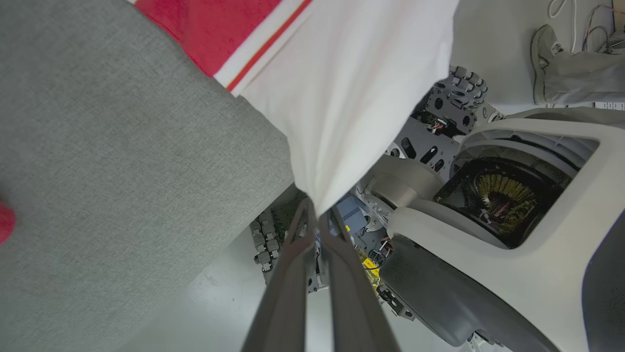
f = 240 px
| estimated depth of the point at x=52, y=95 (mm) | 141 |
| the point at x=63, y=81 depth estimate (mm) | 141 |
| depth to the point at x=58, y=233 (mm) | 170 |
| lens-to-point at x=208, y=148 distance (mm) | 183 |
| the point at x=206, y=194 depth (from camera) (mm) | 190 |
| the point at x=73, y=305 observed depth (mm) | 191 |
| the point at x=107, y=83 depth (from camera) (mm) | 148 |
